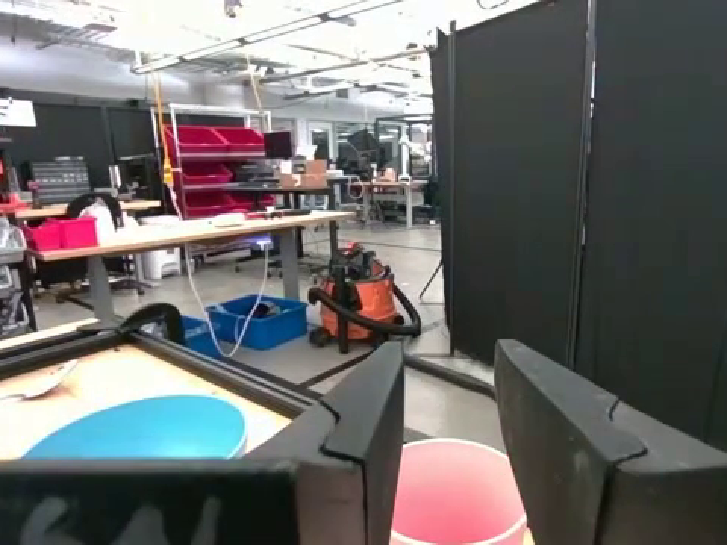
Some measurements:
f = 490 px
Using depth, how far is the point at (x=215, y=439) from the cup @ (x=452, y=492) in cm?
21cm
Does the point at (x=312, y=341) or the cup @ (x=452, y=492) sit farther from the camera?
The point at (x=312, y=341)
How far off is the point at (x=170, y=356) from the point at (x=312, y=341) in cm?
228cm
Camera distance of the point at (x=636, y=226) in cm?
167cm
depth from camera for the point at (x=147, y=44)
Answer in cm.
461cm
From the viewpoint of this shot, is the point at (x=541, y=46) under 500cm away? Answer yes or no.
Yes
